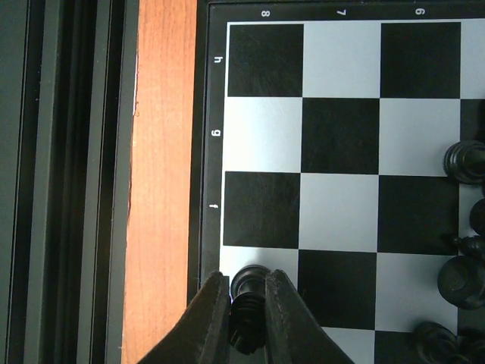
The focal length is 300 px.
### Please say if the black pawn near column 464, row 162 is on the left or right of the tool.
right

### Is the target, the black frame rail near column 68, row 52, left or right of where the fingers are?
left

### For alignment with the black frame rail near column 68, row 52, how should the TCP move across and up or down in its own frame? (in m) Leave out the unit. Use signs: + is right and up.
(-0.094, 0.066)

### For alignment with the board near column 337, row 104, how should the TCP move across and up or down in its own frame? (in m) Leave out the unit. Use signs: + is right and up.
(0.037, 0.047)

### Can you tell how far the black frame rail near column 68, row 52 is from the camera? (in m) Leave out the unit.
0.154

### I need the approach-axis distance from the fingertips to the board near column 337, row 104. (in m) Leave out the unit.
0.054

